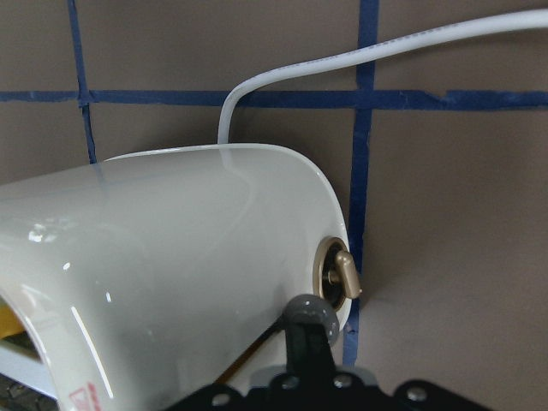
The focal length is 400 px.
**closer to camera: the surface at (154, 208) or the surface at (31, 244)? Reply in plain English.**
The surface at (31, 244), I think.

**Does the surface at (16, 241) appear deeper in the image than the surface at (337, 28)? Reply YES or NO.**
NO.

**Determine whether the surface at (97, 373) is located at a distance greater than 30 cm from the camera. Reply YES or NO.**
NO.

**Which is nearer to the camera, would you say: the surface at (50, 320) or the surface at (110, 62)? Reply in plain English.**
The surface at (50, 320) is closest.

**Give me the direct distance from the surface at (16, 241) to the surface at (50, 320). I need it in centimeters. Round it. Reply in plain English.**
Roughly 3 cm in a straight line.

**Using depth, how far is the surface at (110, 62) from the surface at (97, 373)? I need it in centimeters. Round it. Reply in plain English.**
Roughly 26 cm.

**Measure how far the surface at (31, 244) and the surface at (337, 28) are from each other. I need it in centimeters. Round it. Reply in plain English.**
About 18 cm, straight-line.

